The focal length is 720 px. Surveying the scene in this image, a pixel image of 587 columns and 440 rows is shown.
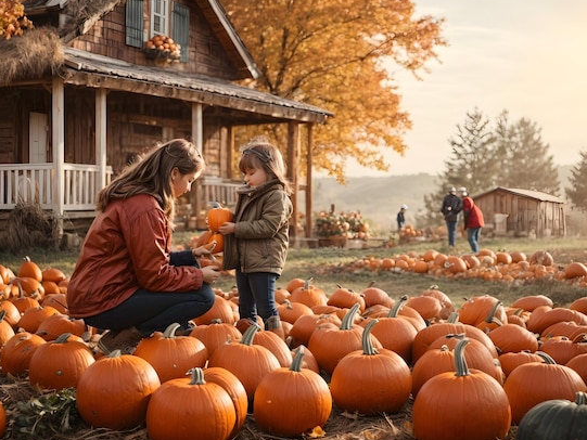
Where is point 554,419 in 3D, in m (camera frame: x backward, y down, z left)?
(-2.75, 0.77, -1.00)

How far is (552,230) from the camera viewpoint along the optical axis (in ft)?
80.4

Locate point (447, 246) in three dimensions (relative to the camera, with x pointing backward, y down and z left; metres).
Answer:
(-16.74, 0.62, -3.59)

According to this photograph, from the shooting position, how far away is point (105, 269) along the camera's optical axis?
3.90 metres

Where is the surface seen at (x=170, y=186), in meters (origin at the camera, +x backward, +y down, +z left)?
(-4.07, -0.19, 0.70)

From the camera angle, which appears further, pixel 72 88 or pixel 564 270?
pixel 72 88

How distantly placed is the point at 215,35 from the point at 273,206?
1452cm

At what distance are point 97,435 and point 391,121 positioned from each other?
21031 mm

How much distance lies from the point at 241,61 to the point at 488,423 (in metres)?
16.6

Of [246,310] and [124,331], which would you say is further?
[246,310]

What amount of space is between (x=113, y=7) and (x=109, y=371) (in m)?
12.9

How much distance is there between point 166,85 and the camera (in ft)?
44.2

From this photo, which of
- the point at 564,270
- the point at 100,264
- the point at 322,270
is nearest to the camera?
the point at 100,264

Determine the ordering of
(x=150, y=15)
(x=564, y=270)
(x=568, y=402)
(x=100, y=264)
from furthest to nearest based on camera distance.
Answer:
(x=150, y=15), (x=564, y=270), (x=100, y=264), (x=568, y=402)

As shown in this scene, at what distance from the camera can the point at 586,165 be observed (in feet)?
154

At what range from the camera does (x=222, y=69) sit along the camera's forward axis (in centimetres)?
1883

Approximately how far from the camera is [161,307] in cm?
399

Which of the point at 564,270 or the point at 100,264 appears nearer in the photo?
the point at 100,264

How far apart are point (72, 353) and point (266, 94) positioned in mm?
14257

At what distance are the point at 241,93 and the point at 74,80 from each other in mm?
4371

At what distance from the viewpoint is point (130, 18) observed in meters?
16.2

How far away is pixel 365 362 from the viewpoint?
364cm

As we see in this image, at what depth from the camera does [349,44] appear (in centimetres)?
2294
